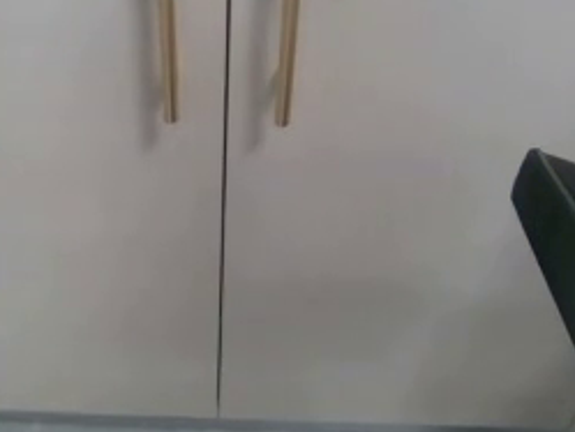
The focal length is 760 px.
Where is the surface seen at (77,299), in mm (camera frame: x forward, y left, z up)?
(714, 208, -82)

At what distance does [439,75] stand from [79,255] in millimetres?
348

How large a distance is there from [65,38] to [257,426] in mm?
631

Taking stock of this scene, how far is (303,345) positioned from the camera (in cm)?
77.8

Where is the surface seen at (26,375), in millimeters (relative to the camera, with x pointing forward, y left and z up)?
(799, 291, -177)

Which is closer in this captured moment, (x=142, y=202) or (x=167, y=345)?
(x=142, y=202)

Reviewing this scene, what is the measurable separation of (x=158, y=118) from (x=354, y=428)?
0.583 m

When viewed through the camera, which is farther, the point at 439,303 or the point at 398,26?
the point at 439,303

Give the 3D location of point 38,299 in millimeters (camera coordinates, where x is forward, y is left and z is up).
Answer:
(711, 247, -82)

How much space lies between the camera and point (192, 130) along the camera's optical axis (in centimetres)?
57.6

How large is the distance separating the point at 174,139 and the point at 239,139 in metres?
0.051

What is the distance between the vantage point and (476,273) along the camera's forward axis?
0.709 m

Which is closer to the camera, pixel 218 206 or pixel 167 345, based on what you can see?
pixel 218 206

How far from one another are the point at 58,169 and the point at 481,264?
0.383 m

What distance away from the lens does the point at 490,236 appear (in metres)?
0.675

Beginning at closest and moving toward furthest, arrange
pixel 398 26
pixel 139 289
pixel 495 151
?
pixel 398 26, pixel 495 151, pixel 139 289

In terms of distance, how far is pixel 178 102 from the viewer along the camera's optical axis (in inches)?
20.62

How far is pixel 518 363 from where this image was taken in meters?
0.812

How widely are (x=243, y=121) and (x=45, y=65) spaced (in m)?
0.153

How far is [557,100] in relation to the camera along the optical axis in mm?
576

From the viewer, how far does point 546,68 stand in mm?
555

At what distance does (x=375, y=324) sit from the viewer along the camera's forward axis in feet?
2.481

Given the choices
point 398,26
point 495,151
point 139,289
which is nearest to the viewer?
point 398,26
